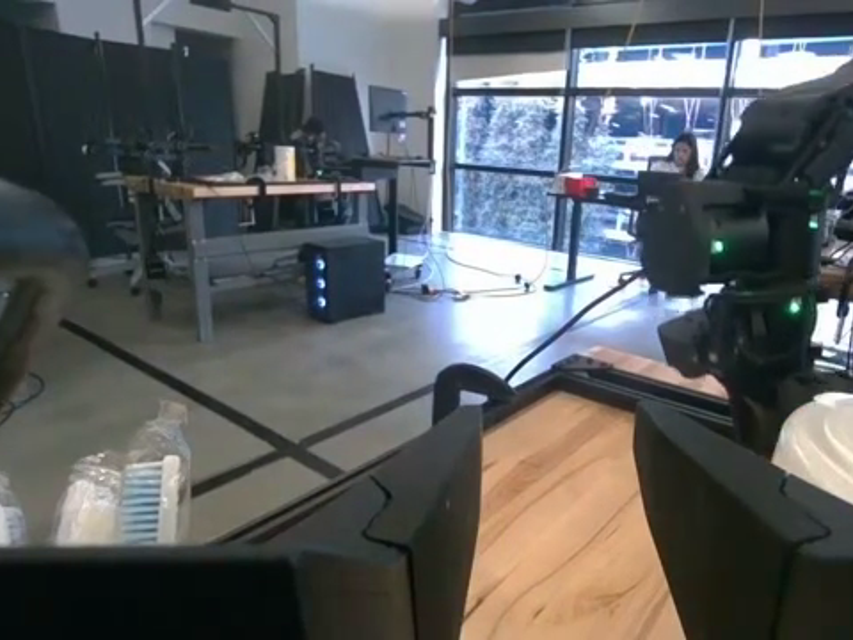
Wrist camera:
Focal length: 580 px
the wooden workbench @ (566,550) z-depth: 44 cm
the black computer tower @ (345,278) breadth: 49 cm
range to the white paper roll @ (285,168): 341 cm
